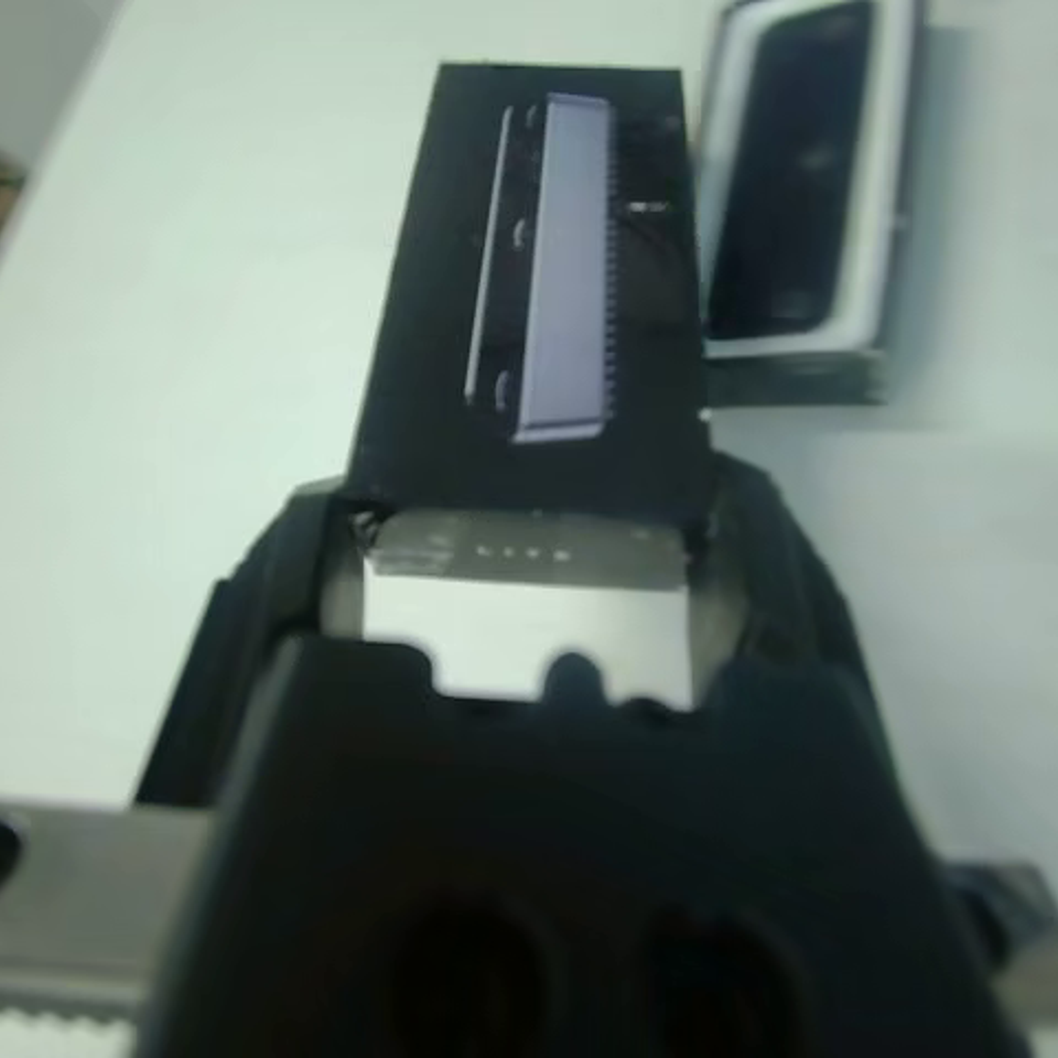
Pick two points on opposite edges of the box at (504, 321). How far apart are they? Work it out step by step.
Physical size ≈ 5.1 cm
Edges: (383, 318), (700, 327)
Size in the image = √((700 − 383)² + (327 − 318)²) = 317 px
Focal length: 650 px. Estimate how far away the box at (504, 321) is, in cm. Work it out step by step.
Depth = focal length × physical size ÷ size in the image = 650 × 5.1 ÷ 317 = 10.5 cm
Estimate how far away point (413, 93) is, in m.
0.259
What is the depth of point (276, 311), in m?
0.264
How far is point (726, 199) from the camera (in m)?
0.147
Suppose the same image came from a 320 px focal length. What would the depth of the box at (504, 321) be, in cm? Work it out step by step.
Depth = focal length × physical size ÷ size in the image = 320 × 5.1 ÷ 317 = 5.1 cm
